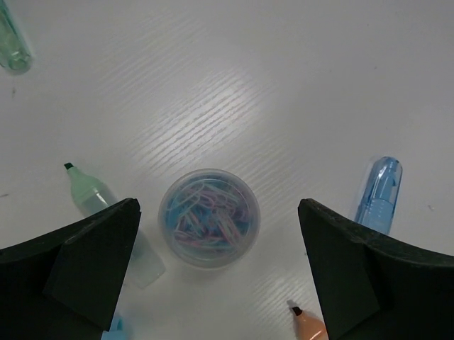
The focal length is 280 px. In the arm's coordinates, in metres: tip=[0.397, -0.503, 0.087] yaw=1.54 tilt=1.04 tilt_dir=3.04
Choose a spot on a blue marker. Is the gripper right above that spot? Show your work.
Blue marker: pixel (377, 205)
Where the gripper would land: (216, 204)
Error right in the image ~ 0.124 m
Error up in the image ~ 0.000 m
Image right, in the arm's axes = (cos(yaw), sin(yaw)) = (cos(1.54), sin(1.54)) = (0.031, 1.000)
Image up, in the arm's axes = (-sin(yaw), cos(yaw)) = (-1.000, 0.031)
Move = error right * image right + error up * image up = 0.124 * (0.031, 1.000) + 0.000 * (-1.000, 0.031) = (0.004, 0.124) m
Goal = tip + move = (0.397, -0.503) + (0.004, 0.124) = (0.401, -0.379) m
Distance to move = sqrt(0.004**2 + 0.124**2) = 0.124 m
Lined up (within 0.02 m)? 0.124 >= 0.02, so no
